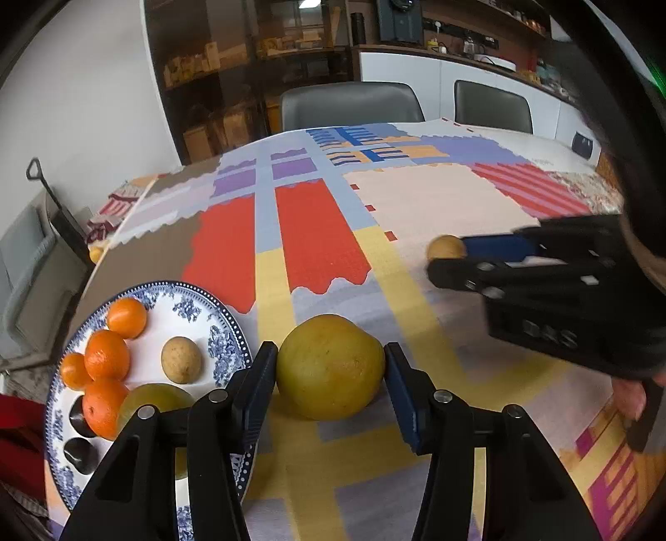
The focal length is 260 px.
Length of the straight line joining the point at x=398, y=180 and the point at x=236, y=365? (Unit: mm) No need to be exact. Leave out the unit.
262
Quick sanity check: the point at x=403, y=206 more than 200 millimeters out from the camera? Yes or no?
Yes.
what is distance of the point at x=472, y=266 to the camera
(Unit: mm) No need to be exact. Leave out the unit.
112
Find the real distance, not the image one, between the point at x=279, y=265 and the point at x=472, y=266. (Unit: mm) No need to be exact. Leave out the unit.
138
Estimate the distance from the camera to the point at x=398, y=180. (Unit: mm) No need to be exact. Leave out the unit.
280
